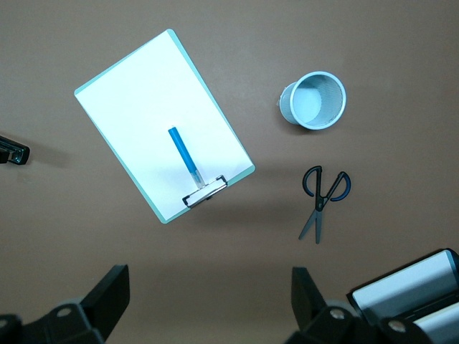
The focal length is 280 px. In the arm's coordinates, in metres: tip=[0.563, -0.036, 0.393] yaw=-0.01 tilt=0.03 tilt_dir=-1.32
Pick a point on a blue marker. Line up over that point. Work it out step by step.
Blue marker: pixel (174, 134)
Where the gripper would land: (222, 174)
Error right in the picture ≈ -0.088 m
Error up in the picture ≈ 0.080 m
Picture right, in the arm's axes = (cos(yaw), sin(yaw)) = (cos(-0.01), sin(-0.01)) = (1.000, -0.010)
Picture up, in the arm's axes = (-sin(yaw), cos(yaw)) = (0.010, 1.000)
Move = error right * picture right + error up * picture up = -0.088 * (1.000, -0.010) + 0.080 * (0.010, 1.000) = (-0.087, 0.081) m
Goal = tip + move = (0.563, -0.036) + (-0.087, 0.081) = (0.476, 0.045) m
Distance to move = sqrt((-0.087)^2 + 0.081^2) = 0.119 m
Lined up before the move (within 0.02 m)? 0.119 >= 0.02, so no
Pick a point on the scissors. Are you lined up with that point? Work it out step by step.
Scissors: pixel (320, 201)
Where the gripper would land: (222, 174)
Error right in the picture ≈ 0.200 m
Error up in the picture ≈ -0.057 m
Picture right, in the arm's axes = (cos(yaw), sin(yaw)) = (cos(-0.01), sin(-0.01)) = (1.000, -0.010)
Picture up, in the arm's axes = (-sin(yaw), cos(yaw)) = (0.010, 1.000)
Move = error right * picture right + error up * picture up = 0.200 * (1.000, -0.010) + (-0.057) * (0.010, 1.000) = (0.199, -0.059) m
Goal = tip + move = (0.563, -0.036) + (0.199, -0.059) = (0.762, -0.095) m
Distance to move = sqrt(0.199^2 + (-0.059)^2) = 0.208 m
Lined up (within 0.02 m)? 0.208 >= 0.02, so no
